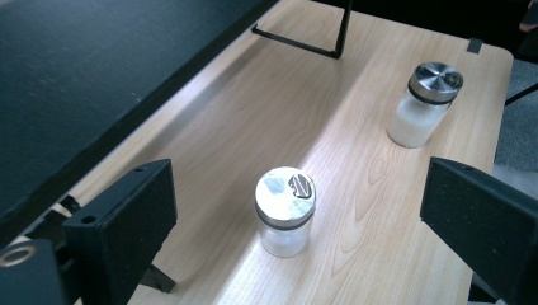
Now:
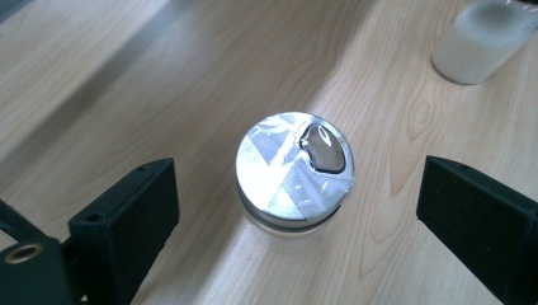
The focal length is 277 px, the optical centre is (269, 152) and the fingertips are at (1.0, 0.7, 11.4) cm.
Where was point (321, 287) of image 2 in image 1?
[306, 281]
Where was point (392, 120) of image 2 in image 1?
[358, 171]
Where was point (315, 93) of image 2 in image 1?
[306, 152]
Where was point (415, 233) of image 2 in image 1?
[370, 247]
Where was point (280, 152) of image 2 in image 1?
[278, 188]
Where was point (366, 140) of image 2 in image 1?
[339, 185]
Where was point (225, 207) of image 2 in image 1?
[244, 227]
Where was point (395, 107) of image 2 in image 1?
[360, 162]
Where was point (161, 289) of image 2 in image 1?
[201, 279]
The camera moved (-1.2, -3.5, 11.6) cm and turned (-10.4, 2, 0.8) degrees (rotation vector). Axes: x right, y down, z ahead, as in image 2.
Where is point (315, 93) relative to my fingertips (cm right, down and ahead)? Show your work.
Match in image 1: (306, 152)
Lens distortion: small
Without the rotation = (306, 152) rotated by (10.4, -2, -0.8) degrees = (296, 101)
Shift in x = 296 - 315 = -19 px
Pixels from centre = 296 - 269 = 27 px
Depth = (focal length * move right - pixels from centre * move ahead) / shift = (277 * (-1.2) - 27 * 11.6) / (-19) = (-332.4 - 313.2) / (-19) = -645.6 / (-19) = 34.0 cm
Right of the camera = (x - centre x) * depth / focal length = (315 - 269) * 34.0 / 277 = 5.6 cm
Down from the camera = (y - centre y) * depth / focal length = (93 - 152) * 34.0 / 277 = -7.2 cm
Offset = (right, down, depth) - fingertips = (5.6, -7.2, 34.0) - (1.0, 0.7, 11.4) = (4.6, -7.9, 22.6) cm
Between the fingers? no
